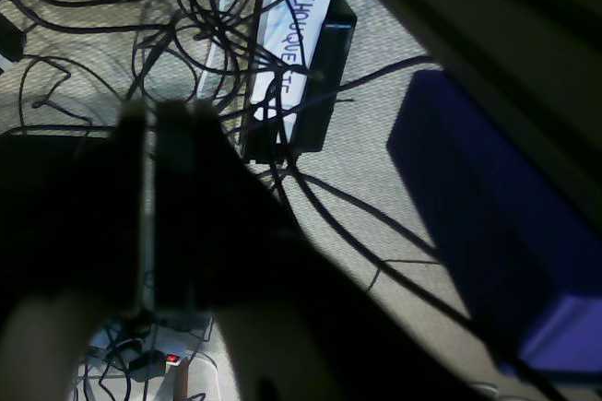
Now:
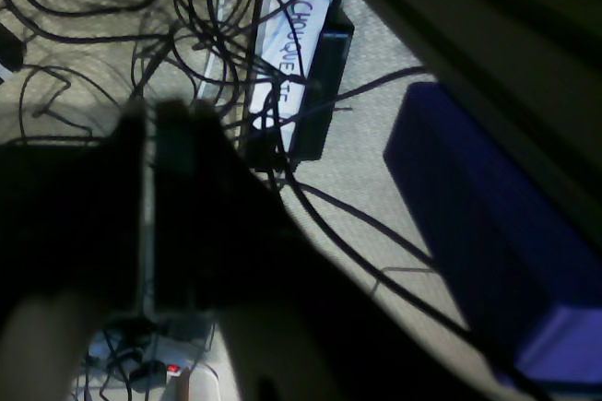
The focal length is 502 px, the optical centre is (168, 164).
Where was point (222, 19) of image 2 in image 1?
[224, 9]
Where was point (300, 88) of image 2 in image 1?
[301, 78]
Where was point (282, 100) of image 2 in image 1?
[284, 90]
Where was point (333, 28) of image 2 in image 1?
[335, 18]
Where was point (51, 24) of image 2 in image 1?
[51, 14]
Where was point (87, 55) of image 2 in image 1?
[87, 46]
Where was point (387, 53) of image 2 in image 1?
[390, 44]
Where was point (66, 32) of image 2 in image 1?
[67, 22]
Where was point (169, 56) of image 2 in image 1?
[170, 47]
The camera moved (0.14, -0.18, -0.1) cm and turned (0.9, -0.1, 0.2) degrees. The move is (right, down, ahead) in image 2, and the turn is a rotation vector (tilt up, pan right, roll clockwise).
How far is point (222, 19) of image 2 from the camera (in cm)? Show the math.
In image 1: (224, 9)
Lens distortion: small
Corrected for the turn = (224, 9) rotated by (-0.9, 0.1, -0.2) degrees = (224, 17)
Parallax in x = 224 − 222 = 2 px, too small to triangulate
Depth ≈ 69.3 cm
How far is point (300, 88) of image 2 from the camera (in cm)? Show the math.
In image 1: (301, 78)
Lens distortion: small
Corrected for the turn = (301, 78) rotated by (-0.9, 0.1, -0.2) degrees = (301, 86)
Parallax in y = 86 − 88 = -2 px, too small to triangulate
Depth ≈ 68.4 cm
